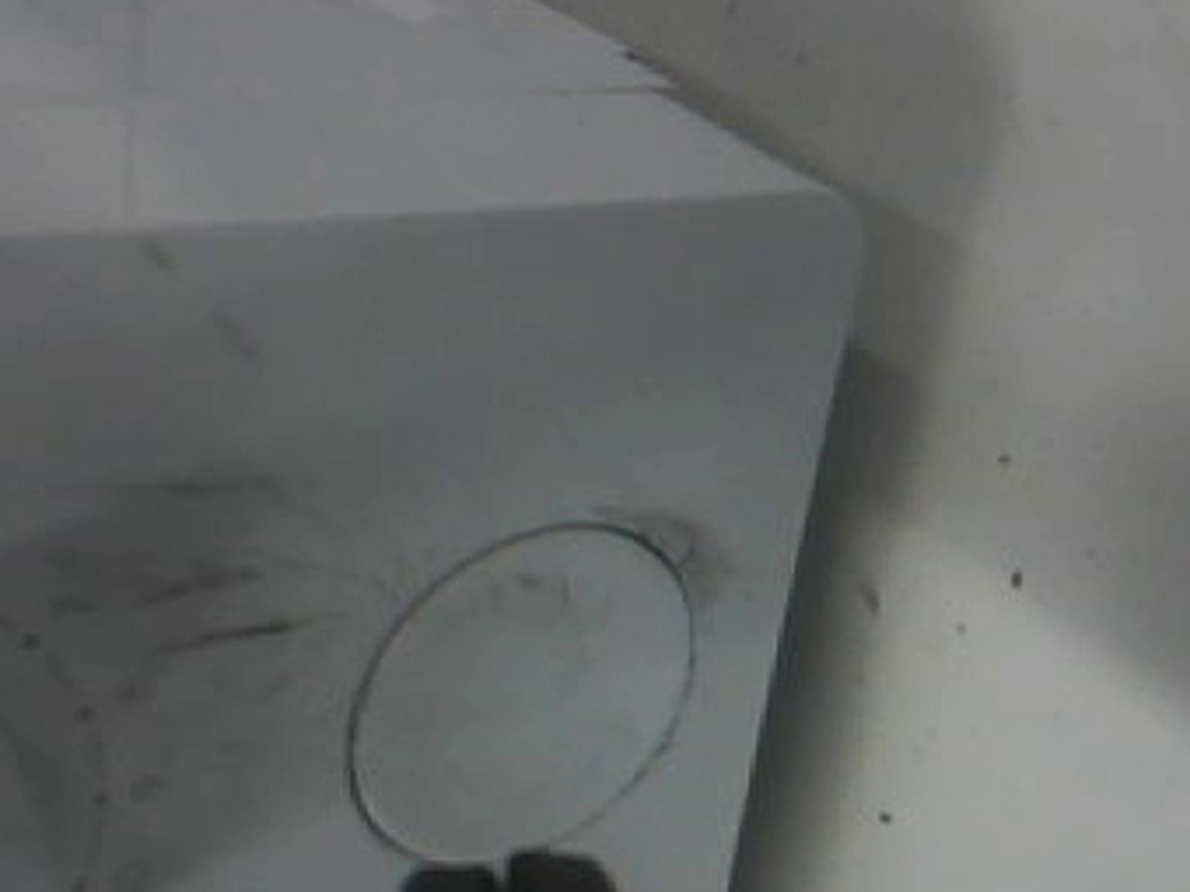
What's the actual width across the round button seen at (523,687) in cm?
I'd estimate 3.6 centimetres.

